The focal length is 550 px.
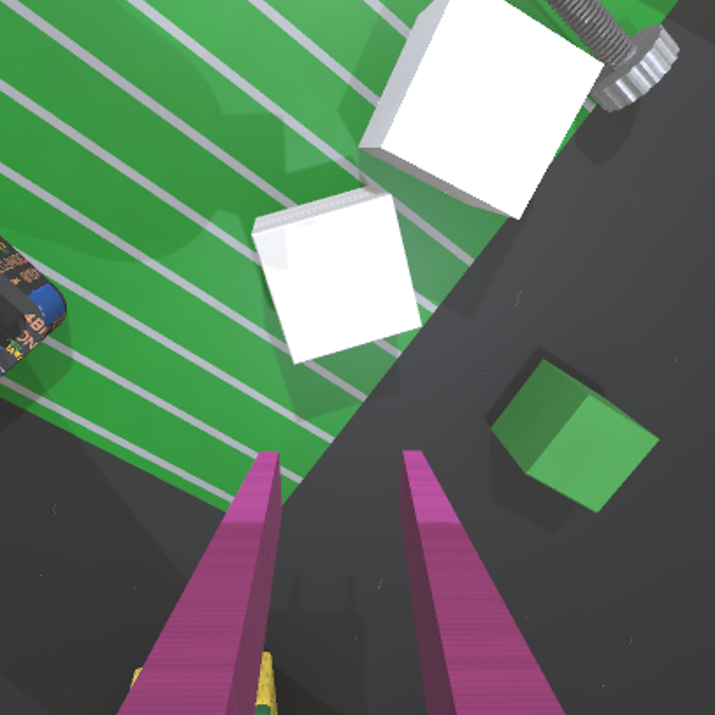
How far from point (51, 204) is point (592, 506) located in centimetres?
24.2

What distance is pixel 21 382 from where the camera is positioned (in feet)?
0.719

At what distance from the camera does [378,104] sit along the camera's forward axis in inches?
7.81

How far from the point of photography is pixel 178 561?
0.261 meters

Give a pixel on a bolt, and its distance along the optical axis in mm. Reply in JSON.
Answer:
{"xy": [594, 25], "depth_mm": 184}

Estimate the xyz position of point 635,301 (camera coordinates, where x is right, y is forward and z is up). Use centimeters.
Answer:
(12.3, 24.6, 2.5)

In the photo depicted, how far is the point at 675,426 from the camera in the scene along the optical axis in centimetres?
27.3

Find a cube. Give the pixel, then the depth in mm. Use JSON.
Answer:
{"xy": [338, 273], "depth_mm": 175}

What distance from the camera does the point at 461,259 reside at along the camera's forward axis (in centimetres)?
22.7

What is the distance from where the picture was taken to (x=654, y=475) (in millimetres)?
282

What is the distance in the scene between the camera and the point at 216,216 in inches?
8.15

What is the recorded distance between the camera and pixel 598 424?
21.8cm

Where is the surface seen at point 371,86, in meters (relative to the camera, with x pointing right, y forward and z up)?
(0.005, 0.198, 0.099)
